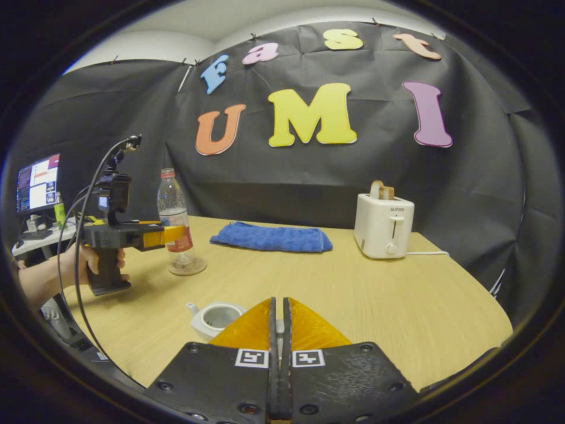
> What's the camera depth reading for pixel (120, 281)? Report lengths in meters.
0.212
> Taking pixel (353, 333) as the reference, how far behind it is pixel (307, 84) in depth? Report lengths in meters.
0.499
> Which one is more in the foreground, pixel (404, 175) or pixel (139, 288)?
pixel (139, 288)
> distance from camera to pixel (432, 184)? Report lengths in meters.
0.552
